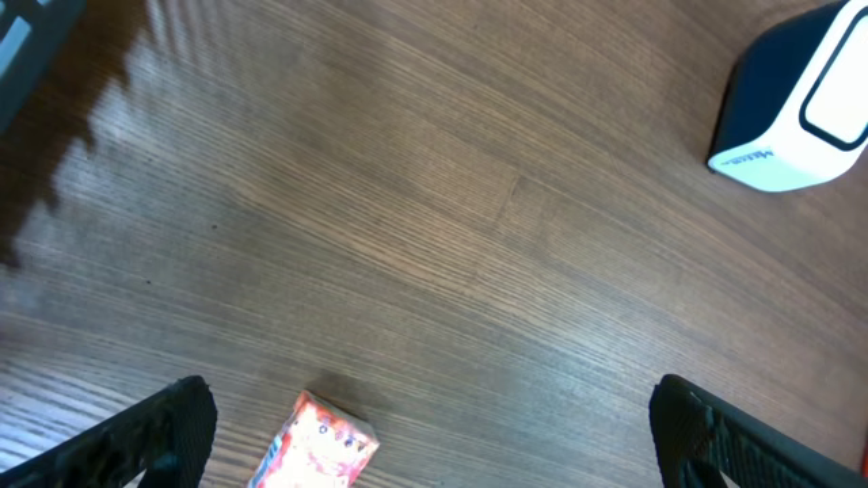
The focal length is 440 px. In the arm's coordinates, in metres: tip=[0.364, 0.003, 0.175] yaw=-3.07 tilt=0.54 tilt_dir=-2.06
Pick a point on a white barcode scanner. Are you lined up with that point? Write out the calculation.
White barcode scanner: pixel (791, 134)
Going straight down, the gripper lands at: (340, 296)
Error right in the image ≈ 0.306 m
Error up in the image ≈ 0.114 m
Image right, in the arm's axes = (cos(yaw), sin(yaw)) = (cos(-3.07), sin(-3.07)) = (-0.997, -0.072)
Image up, in the arm's axes = (-sin(yaw), cos(yaw)) = (0.072, -0.997)
Move = error right × image right + error up × image up = 0.306 × (-0.997, -0.072) + 0.114 × (0.072, -0.997) = (-0.297, -0.136) m
Target = tip + move = (0.364, 0.003) + (-0.297, -0.136) = (0.067, -0.133) m
Distance to move = √((-0.297)² + (-0.136)²) = 0.327 m
Lined up (within 0.02 m)? 0.327 ≥ 0.02, so no
